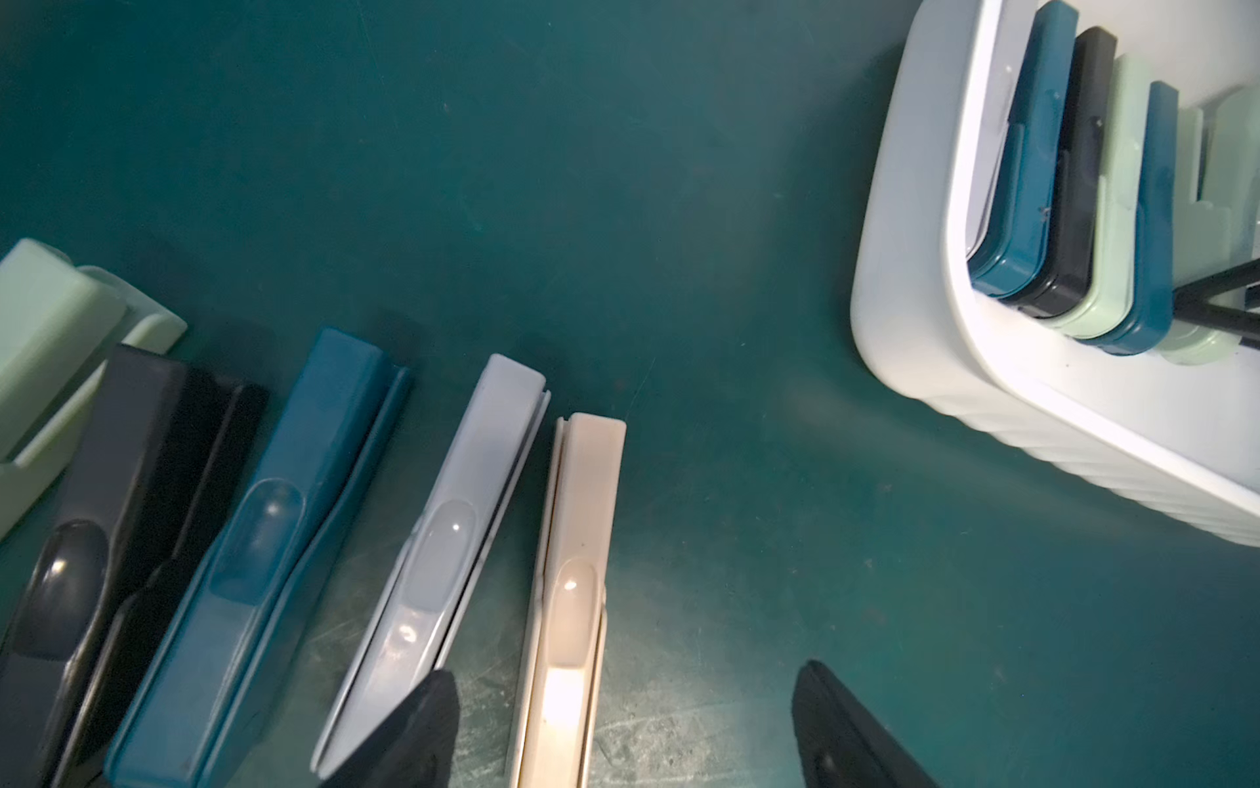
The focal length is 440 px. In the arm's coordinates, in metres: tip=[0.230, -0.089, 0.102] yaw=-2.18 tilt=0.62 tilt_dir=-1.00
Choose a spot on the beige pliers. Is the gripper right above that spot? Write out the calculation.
Beige pliers: pixel (579, 579)
Where the gripper would land: (582, 586)
Offset right in the picture ≈ -0.001 m
Offset up in the picture ≈ 0.002 m
Picture right, in the arm's axes = (cos(yaw), sin(yaw)) = (cos(-2.18), sin(-2.18)) = (-0.572, -0.820)
Picture up, in the arm's axes = (-sin(yaw), cos(yaw)) = (0.820, -0.572)
Move = offset right × picture right + offset up × picture up = -0.001 × (-0.572, -0.820) + 0.002 × (0.820, -0.572) = (0.002, 0.000) m
Goal = tip + move = (0.230, -0.089) + (0.002, 0.000) = (0.232, -0.089) m
Distance to move = √(0.002² + 0.000²) = 0.002 m
Lined up (within 0.02 m)? 0.002 < 0.02, so yes
